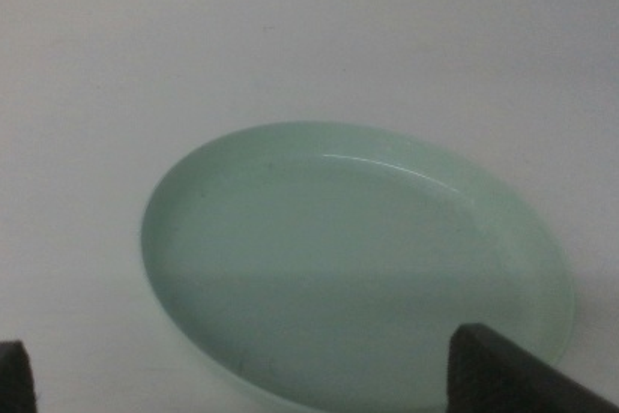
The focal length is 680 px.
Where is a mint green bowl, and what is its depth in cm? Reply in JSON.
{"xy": [337, 242], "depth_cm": 31.6}
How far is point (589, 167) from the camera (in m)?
0.38
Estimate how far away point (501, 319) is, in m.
0.28
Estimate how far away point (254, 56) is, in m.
0.46
